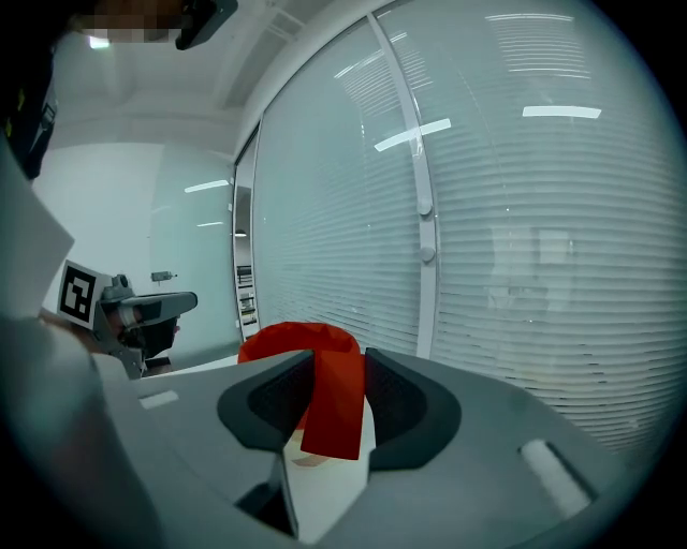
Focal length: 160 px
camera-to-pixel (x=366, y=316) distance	47 cm
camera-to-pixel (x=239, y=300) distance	176 cm
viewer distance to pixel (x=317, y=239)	58 cm
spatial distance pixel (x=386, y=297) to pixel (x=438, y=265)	16 cm
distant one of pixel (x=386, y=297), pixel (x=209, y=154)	pixel (x=209, y=154)
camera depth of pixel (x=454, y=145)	26 cm
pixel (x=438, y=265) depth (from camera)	32 cm
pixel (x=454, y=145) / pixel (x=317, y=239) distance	50 cm
